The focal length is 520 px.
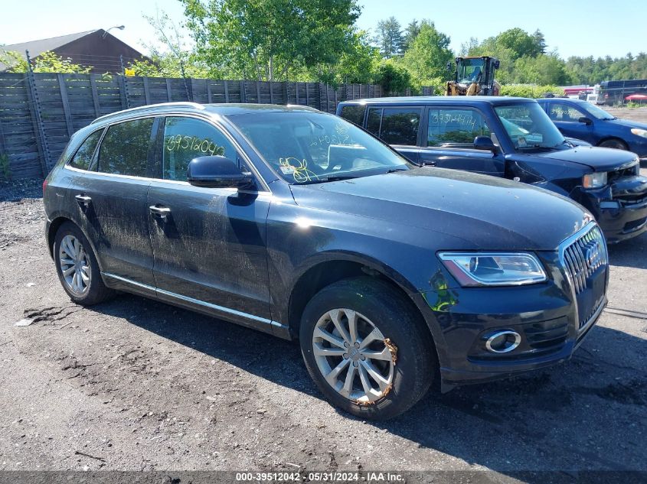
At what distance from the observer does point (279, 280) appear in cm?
321

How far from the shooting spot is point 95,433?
2.98 metres

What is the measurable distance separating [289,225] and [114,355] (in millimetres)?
1865

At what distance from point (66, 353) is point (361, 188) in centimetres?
261

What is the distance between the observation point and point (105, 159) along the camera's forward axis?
4.53 meters

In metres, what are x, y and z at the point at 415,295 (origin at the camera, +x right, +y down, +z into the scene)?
(0.47, 0.27, 2.64)

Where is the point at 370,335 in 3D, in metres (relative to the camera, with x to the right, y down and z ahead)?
(0.26, 0.51, 2.85)

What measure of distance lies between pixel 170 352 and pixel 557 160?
182 inches

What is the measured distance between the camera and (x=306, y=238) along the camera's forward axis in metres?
3.04

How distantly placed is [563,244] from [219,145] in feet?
7.60

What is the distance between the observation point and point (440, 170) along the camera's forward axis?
4066mm

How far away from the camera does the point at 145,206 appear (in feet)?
13.0

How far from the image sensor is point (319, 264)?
119 inches

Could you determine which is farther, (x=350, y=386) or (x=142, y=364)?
(x=142, y=364)

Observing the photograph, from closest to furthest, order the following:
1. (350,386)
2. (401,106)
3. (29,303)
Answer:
(350,386), (29,303), (401,106)

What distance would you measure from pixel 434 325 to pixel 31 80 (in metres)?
12.0

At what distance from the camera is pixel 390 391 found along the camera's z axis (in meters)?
2.83

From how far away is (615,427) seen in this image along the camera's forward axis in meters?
2.86

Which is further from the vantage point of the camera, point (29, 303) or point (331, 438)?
point (29, 303)

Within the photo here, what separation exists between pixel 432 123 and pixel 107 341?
4572mm

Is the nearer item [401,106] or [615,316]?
[615,316]

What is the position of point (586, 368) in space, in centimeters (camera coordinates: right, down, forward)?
(177, 85, 350)

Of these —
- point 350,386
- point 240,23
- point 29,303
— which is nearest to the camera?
point 350,386
